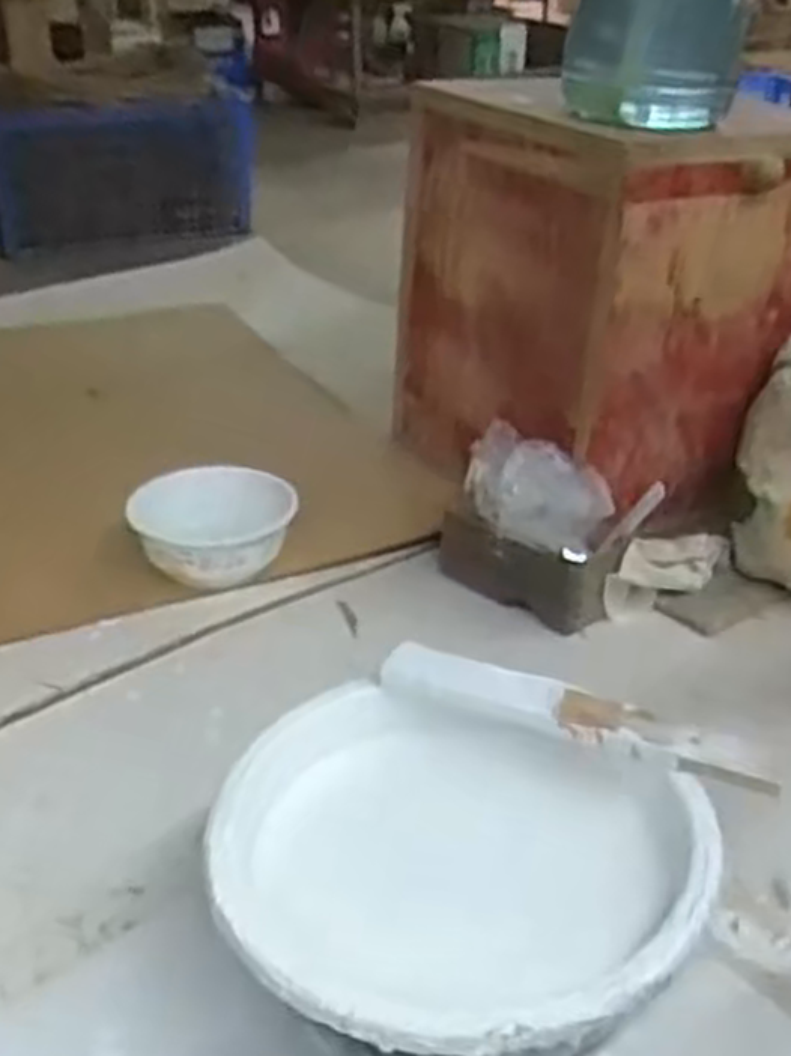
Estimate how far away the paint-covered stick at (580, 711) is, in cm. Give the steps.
Opposite edges: (379, 675), (779, 786)
Physical size ≈ 20.4 cm
Size in the image = √((779 - 379)² + (786 - 675)²) = 415 px
Focal length ≈ 1200 px
Distance from the camera = focal length × physical size / size in the image = 1200 × 20.4 / 415 = 59.0 cm
